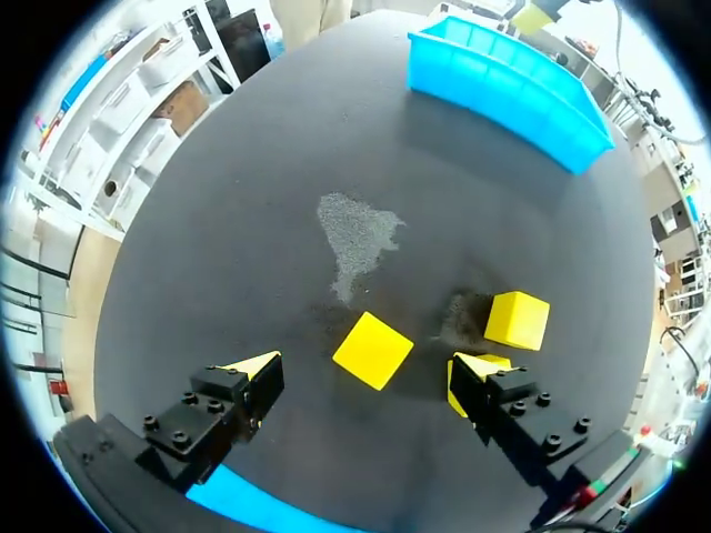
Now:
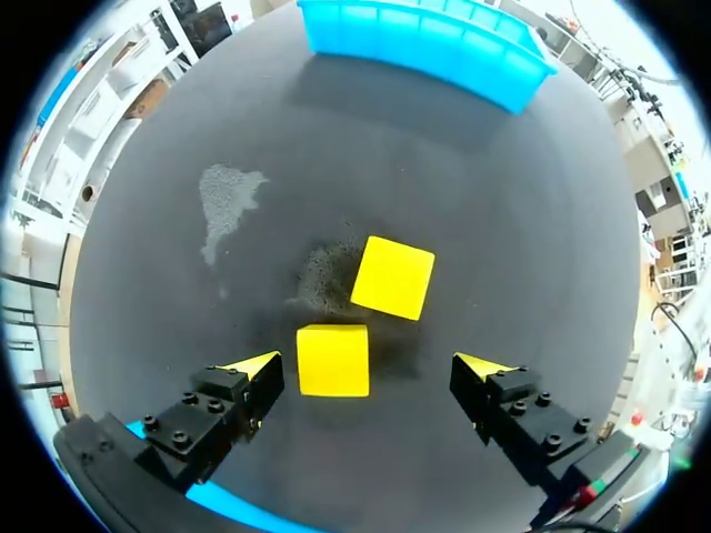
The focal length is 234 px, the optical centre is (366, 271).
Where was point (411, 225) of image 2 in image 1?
[519, 277]
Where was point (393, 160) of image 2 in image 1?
[504, 219]
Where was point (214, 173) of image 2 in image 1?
[336, 203]
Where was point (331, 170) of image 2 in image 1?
[461, 223]
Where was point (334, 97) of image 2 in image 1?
[447, 145]
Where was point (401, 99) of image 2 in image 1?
[499, 157]
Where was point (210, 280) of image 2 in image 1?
[346, 318]
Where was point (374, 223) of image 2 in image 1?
[497, 274]
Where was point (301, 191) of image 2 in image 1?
[439, 240]
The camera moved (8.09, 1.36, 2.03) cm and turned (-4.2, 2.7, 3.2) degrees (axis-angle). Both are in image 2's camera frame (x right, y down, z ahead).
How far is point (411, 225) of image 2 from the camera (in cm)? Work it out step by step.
Match in image 1: (519, 277)
Lens distortion: too large to triangulate
Depth by eye ~ 13.3 cm
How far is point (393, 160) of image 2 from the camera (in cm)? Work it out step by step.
Match in image 1: (504, 219)
Lens distortion: too large to triangulate
Depth by eye ~ 13.9 cm
